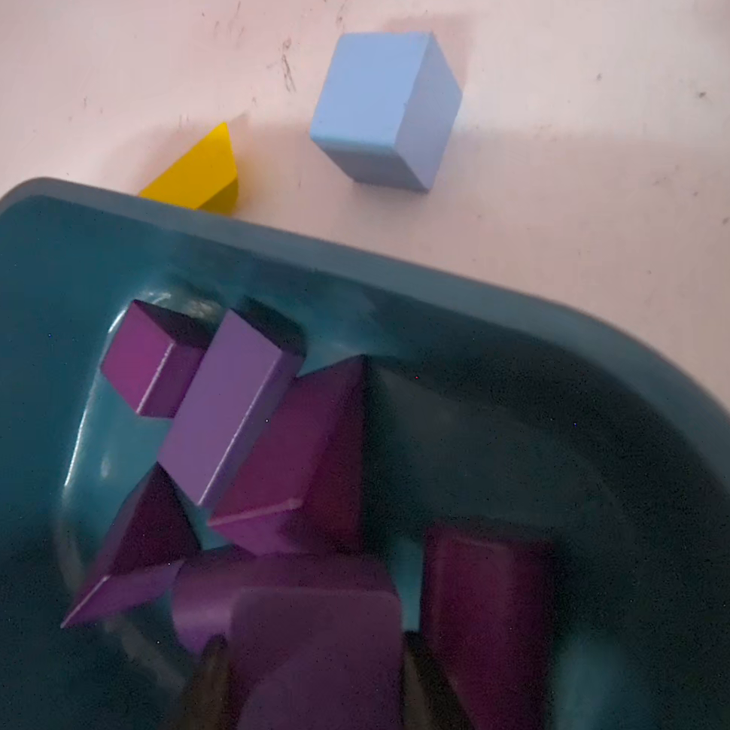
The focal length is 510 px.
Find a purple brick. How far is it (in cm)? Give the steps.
Position in the image: (249, 367)
Opposite edges: (177, 484), (265, 336)
Size in the image = sqrt((265 - 177)^2 + (484 - 336)^2) = 172 px
True size: about 6.1 cm
Distance from the camera = focal length * true size / size in the image = 510 * 6.1 / 172 = 18.1 cm
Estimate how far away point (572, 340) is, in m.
0.076
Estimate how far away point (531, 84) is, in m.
0.151
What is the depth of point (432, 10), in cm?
17.1
